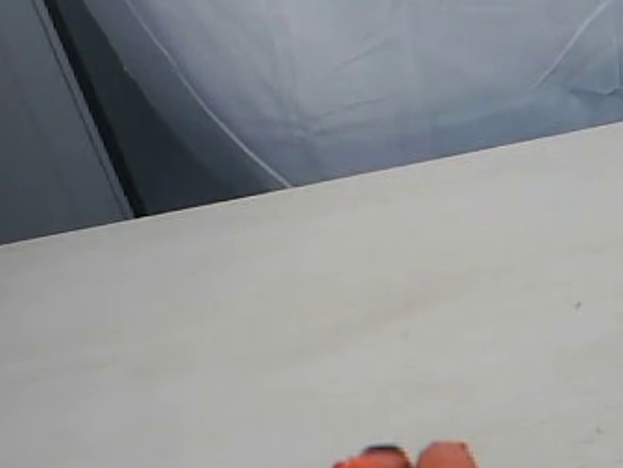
**Question:** Could you check if the bare table near column 185, row 350 is closer to the camera than 40 cm? Write 1 for yes and 0 for no.
**Answer:** 0

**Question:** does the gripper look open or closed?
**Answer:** it looks closed or nearly closed, since the orange tips are close together, though only a bit of them shows.

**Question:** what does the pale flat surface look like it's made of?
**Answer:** light wood, maybe plywood

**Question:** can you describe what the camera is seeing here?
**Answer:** a pale, mostly empty tabletop fills most of the view, with a couple of tiny dark specks on it. beyond its edge there's wrinkled bluish-grey fabric and a dark grey panel on the left. the orange tips of the gripper just peek in at the bottom.

